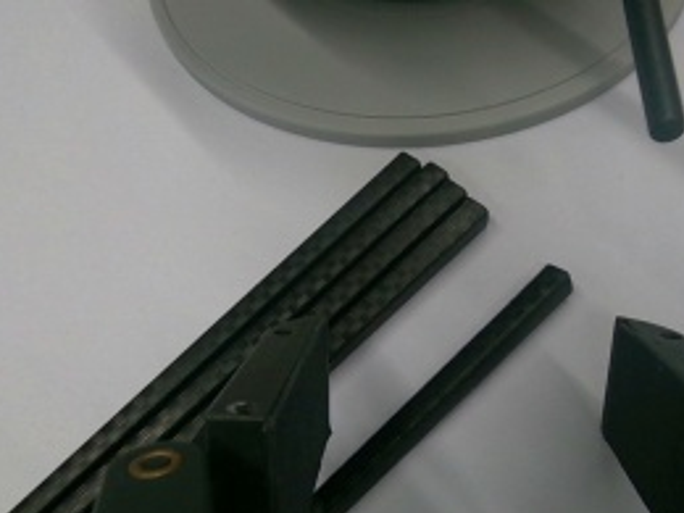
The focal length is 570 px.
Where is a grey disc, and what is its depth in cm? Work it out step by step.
Pixel: (395, 72)
Edges: (193, 73), (624, 73)
Apparent size = 624 − 193 = 431 px
Physical size ≈ 11.2 cm
Depth = focal length × physical size / apparent size = 570 × 11.2 / 431 = 14.8 cm
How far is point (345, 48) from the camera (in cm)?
15.0
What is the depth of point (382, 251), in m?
0.124
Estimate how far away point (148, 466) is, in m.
0.061
